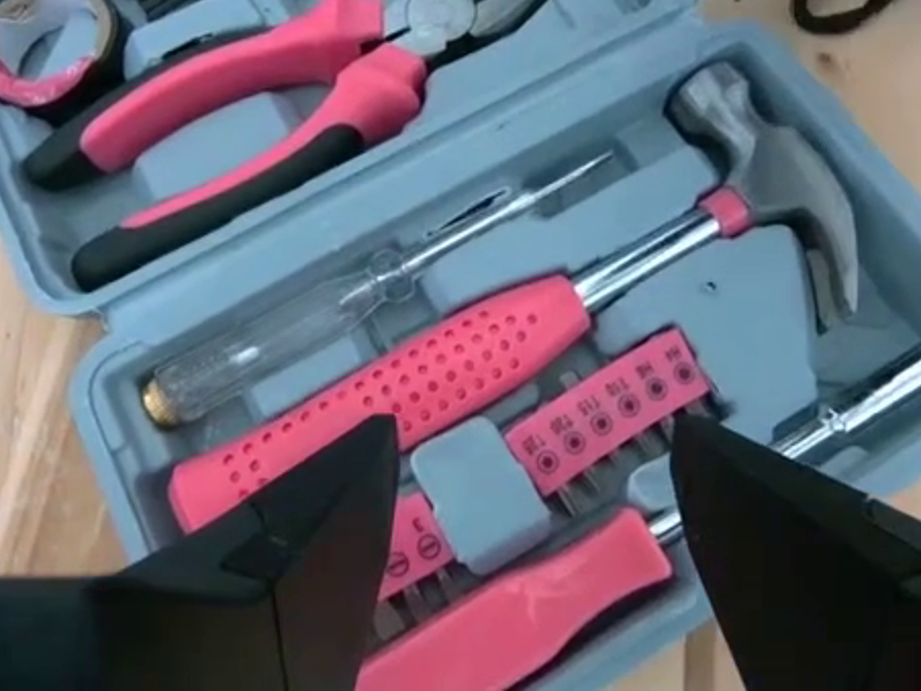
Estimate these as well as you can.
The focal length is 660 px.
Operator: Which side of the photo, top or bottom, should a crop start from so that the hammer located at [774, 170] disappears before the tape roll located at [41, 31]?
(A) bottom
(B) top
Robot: (A)
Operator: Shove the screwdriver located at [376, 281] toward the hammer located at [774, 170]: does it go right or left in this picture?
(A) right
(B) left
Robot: (A)
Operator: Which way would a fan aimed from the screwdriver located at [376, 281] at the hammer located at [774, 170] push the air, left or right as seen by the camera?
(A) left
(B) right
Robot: (B)
